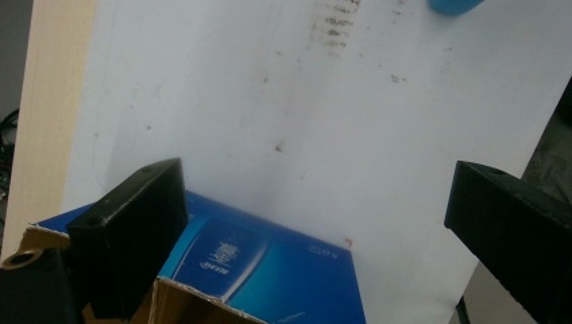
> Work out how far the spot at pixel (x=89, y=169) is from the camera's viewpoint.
about 14 inches
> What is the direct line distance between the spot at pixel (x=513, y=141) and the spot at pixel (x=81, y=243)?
about 15 inches
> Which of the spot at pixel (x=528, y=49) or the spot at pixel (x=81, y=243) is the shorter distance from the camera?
the spot at pixel (x=81, y=243)
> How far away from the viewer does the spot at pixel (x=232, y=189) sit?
about 14 inches
